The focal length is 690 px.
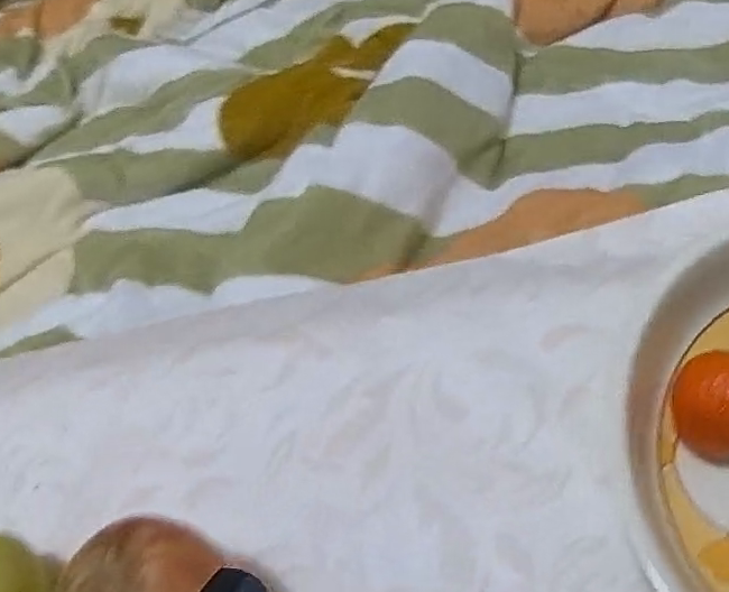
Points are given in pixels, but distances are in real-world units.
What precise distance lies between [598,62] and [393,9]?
0.797 ft

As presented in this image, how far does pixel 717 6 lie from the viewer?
26.47 inches

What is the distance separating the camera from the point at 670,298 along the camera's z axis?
22.3 cm

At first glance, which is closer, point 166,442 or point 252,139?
point 166,442

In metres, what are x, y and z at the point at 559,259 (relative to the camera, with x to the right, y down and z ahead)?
(0.086, -0.017, 0.300)

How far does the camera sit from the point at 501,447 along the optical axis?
0.238 m

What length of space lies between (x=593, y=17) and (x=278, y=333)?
1.962 ft

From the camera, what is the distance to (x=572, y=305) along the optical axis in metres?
0.268

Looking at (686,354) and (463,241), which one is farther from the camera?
(463,241)

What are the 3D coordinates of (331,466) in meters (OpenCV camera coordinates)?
(-0.014, 0.062, 0.250)

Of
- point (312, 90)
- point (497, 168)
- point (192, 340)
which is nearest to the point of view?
point (192, 340)

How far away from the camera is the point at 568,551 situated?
0.688 ft

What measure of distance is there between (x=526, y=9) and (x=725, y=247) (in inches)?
21.41

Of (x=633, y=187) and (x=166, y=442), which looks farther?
(x=633, y=187)

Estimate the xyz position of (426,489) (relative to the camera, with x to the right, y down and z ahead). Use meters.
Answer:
(0.021, 0.067, 0.236)

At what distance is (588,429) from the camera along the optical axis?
0.769 feet

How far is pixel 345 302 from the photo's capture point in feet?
0.992

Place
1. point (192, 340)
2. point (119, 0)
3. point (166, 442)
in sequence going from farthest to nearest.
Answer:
1. point (119, 0)
2. point (192, 340)
3. point (166, 442)

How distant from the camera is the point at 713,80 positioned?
613 millimetres

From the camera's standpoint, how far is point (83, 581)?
18.5cm

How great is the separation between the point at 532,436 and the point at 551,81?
0.522 meters

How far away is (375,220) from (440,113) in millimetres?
125
